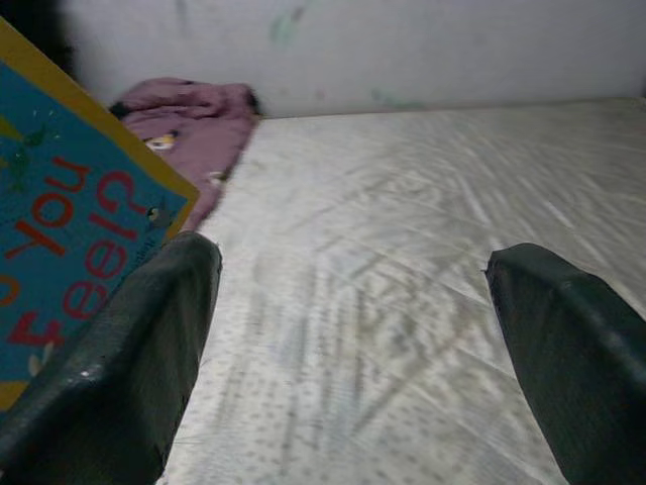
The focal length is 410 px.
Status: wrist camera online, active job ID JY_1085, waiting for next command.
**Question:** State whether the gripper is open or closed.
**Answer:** Open

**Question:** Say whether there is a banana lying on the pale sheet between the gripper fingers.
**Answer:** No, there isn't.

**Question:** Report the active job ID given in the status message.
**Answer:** JY_1085

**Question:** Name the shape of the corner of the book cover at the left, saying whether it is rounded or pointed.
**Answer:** Pointed

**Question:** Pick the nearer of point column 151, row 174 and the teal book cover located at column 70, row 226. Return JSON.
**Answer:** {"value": "teal book cover located at column 70, row 226"}

